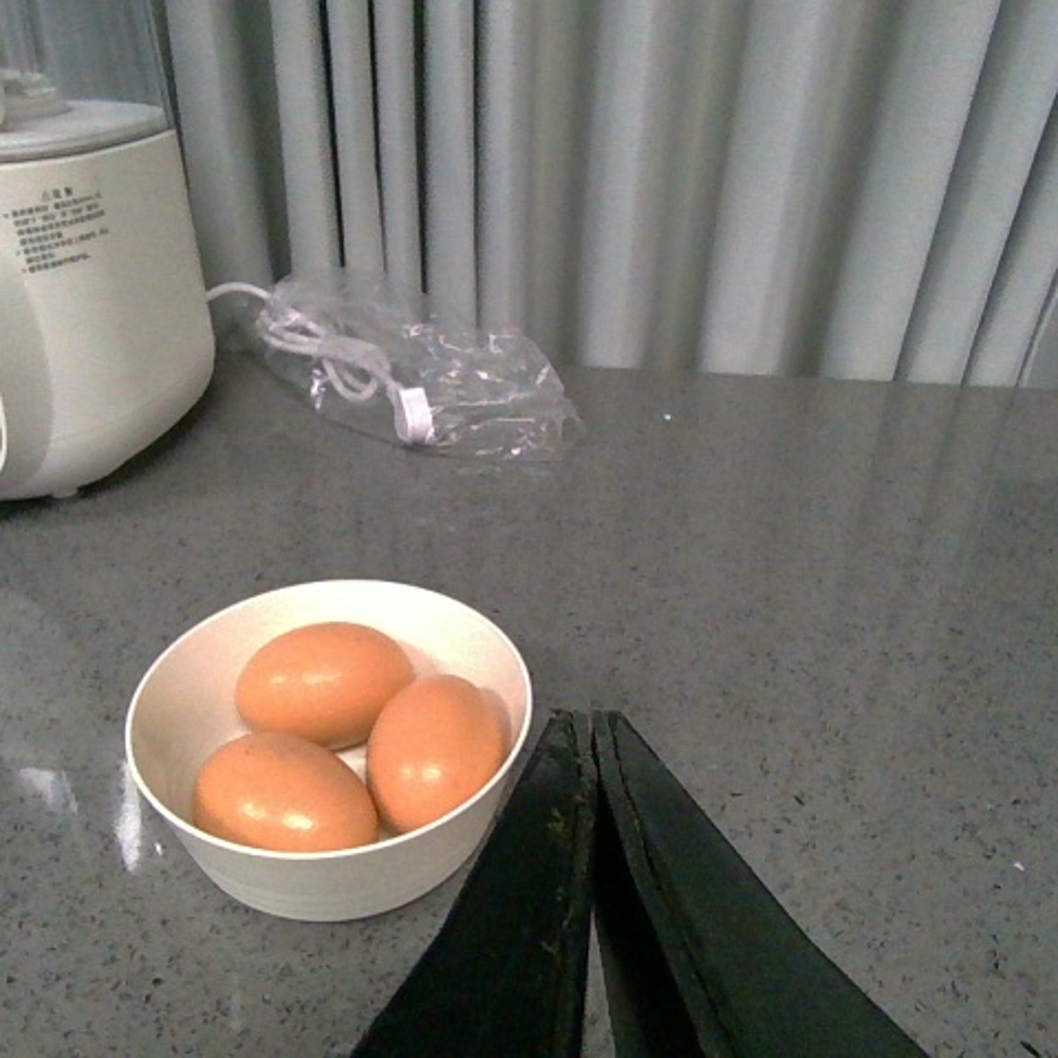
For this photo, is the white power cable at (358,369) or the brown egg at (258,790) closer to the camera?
the brown egg
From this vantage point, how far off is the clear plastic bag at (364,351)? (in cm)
54.6 cm
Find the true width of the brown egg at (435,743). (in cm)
4.4 cm
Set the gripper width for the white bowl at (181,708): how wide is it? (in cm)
11.5 cm
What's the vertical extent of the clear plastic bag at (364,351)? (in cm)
6.3 cm
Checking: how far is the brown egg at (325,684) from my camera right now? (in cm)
27.9 cm
